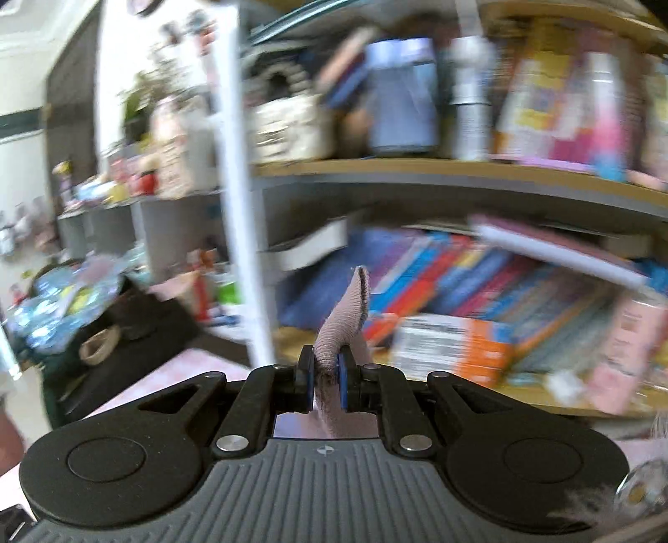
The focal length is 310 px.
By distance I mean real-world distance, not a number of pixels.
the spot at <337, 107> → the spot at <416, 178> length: 146mm
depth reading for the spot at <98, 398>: 418mm
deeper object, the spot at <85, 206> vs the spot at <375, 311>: the spot at <85, 206>
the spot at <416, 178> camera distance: 410mm
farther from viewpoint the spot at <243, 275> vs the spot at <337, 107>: the spot at <243, 275>
